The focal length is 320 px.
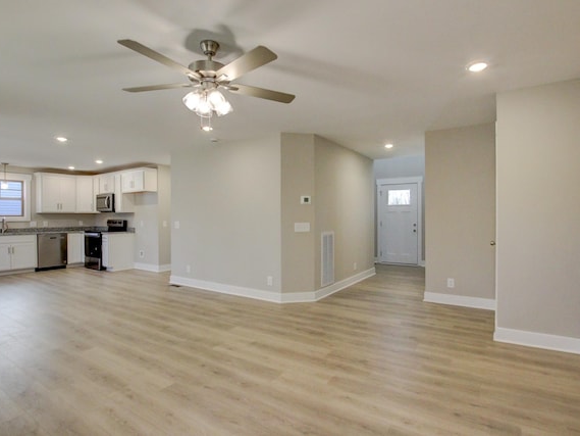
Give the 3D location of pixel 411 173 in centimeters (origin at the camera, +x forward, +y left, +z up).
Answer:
(783, -302, 112)

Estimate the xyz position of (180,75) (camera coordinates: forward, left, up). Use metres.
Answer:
(2.69, 0.92, 1.20)

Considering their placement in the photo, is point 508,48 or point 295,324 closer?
point 508,48

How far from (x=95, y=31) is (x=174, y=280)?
14.8 feet

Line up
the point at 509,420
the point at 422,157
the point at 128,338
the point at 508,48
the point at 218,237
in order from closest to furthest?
the point at 509,420 → the point at 508,48 → the point at 128,338 → the point at 218,237 → the point at 422,157

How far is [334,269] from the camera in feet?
16.8

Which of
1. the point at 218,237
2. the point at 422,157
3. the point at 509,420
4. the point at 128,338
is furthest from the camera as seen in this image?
the point at 422,157

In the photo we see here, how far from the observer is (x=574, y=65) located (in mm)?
2488

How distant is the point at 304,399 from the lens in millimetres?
2141

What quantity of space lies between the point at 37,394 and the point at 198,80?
2449 millimetres

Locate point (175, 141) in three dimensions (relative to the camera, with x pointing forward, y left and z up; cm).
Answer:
(504, 180, 121)

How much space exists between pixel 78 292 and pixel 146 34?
184 inches

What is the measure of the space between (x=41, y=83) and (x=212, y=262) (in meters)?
3.26

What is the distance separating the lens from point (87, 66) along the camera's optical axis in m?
2.53

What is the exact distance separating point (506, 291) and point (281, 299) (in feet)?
8.89

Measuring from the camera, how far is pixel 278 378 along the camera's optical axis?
2.43 meters

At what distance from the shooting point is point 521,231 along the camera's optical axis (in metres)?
2.93

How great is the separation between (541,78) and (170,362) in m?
4.02

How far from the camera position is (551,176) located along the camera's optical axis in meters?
2.80

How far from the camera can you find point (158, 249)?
7123 millimetres

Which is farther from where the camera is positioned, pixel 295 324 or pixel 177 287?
pixel 177 287

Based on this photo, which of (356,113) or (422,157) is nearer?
(356,113)

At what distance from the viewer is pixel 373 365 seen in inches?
103
